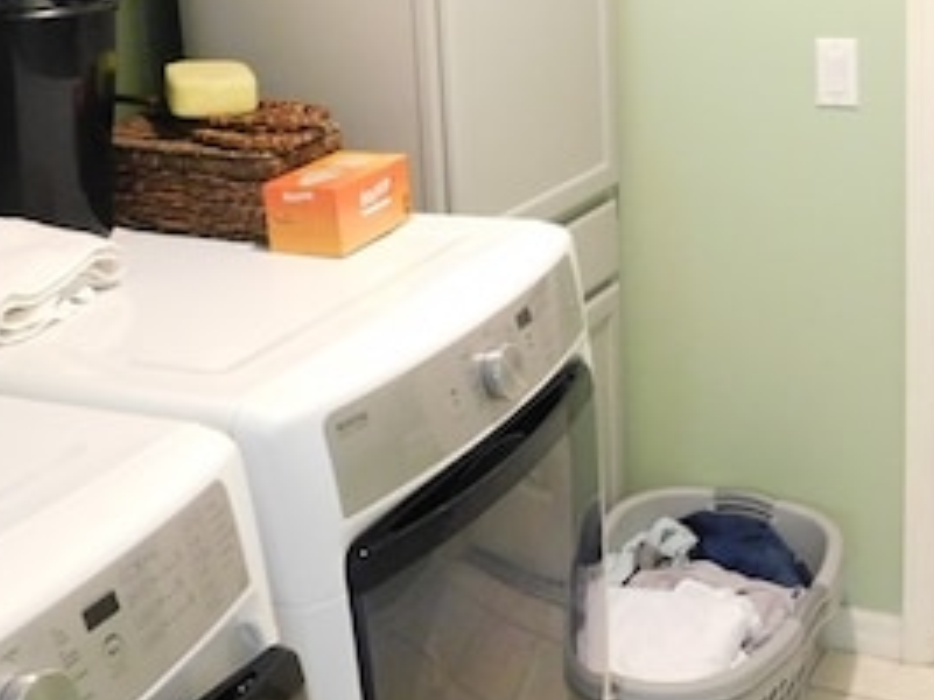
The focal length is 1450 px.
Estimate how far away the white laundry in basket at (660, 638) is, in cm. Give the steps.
Edges: (584, 628), (755, 627)
Actual size ~ 25.5 cm
Apparent size = sqrt((755 - 584)**2 + (628 - 627)**2) = 171 px
Distance from the camera = focal length * actual size / apparent size = 1450 * 25.5 / 171 = 216.2 cm
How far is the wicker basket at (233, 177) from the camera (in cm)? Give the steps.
Edges: (112, 145), (341, 145)
Actual size ~ 29.2 cm
Apparent size = 341 - 112 = 229 px
Distance from the camera = focal length * actual size / apparent size = 1450 * 29.2 / 229 = 184.9 cm
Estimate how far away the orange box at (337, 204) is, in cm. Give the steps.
Edges: (262, 204), (412, 204)
Actual size ~ 17.8 cm
Apparent size = 412 - 262 = 150 px
Distance from the camera = focal length * actual size / apparent size = 1450 * 17.8 / 150 = 172.1 cm
